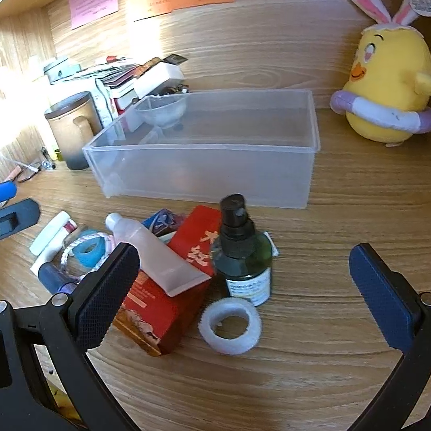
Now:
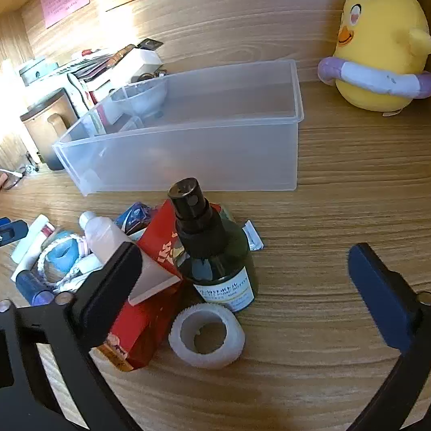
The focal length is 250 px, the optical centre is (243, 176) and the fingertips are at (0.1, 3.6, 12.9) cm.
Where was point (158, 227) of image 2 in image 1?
[186, 232]
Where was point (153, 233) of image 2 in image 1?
[181, 237]
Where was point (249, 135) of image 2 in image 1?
[272, 160]
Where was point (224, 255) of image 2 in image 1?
[252, 258]
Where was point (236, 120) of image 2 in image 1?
[256, 145]
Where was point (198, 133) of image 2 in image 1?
[222, 153]
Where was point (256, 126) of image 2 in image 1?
[280, 153]
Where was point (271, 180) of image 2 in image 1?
[285, 198]
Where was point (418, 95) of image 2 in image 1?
[418, 131]
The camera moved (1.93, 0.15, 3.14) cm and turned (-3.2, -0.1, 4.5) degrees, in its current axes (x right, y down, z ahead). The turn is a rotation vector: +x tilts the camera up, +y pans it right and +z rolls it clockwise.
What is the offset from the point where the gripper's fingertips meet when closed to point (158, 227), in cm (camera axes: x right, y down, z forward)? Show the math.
In image 1: (186, 232)
Lens distortion: too large to triangulate
Estimated depth ~ 18.0 cm
Right of the camera ~ -6.5 cm
Down from the camera ~ 3.9 cm
Offset = (right, down, depth) - fingertips = (-6.5, 3.9, 18.0) - (0.1, 3.6, 12.9) = (-6.6, 0.3, 5.1) cm
Would the fingertips close on that exact spot? no
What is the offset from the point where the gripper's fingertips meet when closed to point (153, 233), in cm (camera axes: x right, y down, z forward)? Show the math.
In image 1: (181, 237)
Lens distortion: too large to triangulate
Estimated depth ~ 17.6 cm
Right of the camera ~ -6.8 cm
Down from the camera ~ 4.3 cm
Offset = (right, down, depth) - fingertips = (-6.8, 4.3, 17.6) - (0.1, 3.6, 12.9) = (-6.9, 0.7, 4.7) cm
Would the fingertips close on that exact spot? no
